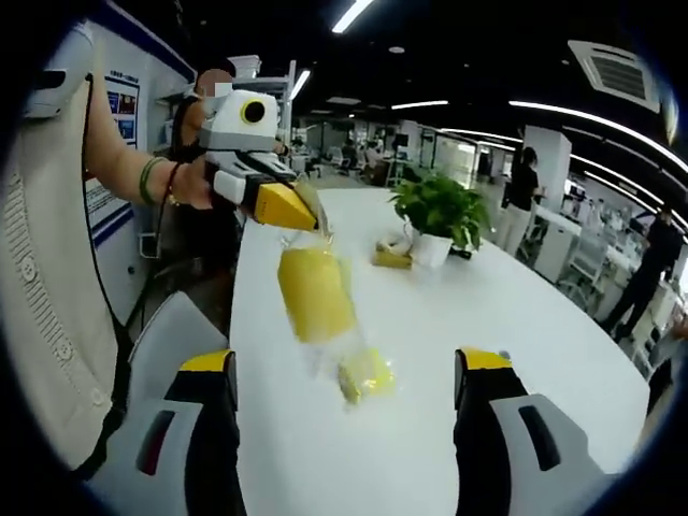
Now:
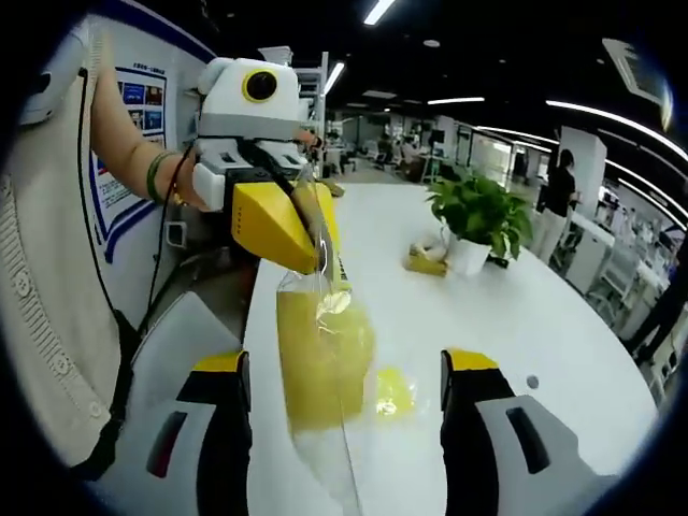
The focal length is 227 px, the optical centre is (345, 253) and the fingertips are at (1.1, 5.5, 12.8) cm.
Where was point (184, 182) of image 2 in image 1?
[181, 185]
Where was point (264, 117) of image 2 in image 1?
[255, 135]
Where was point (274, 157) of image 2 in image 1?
[268, 165]
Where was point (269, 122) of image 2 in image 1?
[258, 138]
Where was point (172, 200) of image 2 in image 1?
[168, 201]
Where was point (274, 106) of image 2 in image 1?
[262, 127]
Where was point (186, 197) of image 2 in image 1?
[182, 198]
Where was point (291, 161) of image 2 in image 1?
[280, 168]
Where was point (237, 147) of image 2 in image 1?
[238, 158]
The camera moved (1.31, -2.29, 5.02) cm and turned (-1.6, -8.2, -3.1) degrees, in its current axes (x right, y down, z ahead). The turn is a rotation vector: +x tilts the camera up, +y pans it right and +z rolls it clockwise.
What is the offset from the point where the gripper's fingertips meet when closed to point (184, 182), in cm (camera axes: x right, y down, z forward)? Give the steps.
Same point in image 1: (181, 185)
Lens distortion: large, but it has little effect on this depth
Corrected for the turn = (181, 185) rotated by (1.6, 8.2, 3.1) degrees = (229, 177)
Parallax in x = 229 - 184 = 45 px
Pixels from centre = 229 - 345 = -116 px
Depth = (focal length × move right - pixels from centre × move ahead) / parallax = (227 × 1.31 - (-116) × 5.02) / 45 = (297.37 - (-582.32)) / 45 = 879.69 / 45 = 19.5 cm
Right of the camera ≈ -17.8 cm
Down from the camera ≈ -7.9 cm
From the fingertips = (right, down, depth) - fingertips = (-17.8, -7.9, 19.5) - (1.1, 5.5, 12.8) = (-18.9, -13.4, 6.7) cm
Between the fingers? no
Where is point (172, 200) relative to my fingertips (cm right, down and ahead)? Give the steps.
Same point in image 1: (168, 201)
Lens distortion: large, but it has little effect on this depth
Corrected for the turn = (168, 201) rotated by (1.6, 8.2, 3.1) degrees = (217, 191)
Parallax in x = 217 - 172 = 45 px
Pixels from centre = 217 - 345 = -128 px
Depth = (focal length × move right - pixels from centre × move ahead) / parallax = (227 × 1.31 - (-128) × 5.02) / 45 = (297.37 - (-642.56)) / 45 = 939.93 / 45 = 20.9 cm
Right of the camera ≈ -20.9 cm
Down from the camera ≈ -6.4 cm
From the fingertips = (right, down, depth) - fingertips = (-20.9, -6.4, 20.9) - (1.1, 5.5, 12.8) = (-22.0, -11.9, 8.1) cm
Between the fingers? no
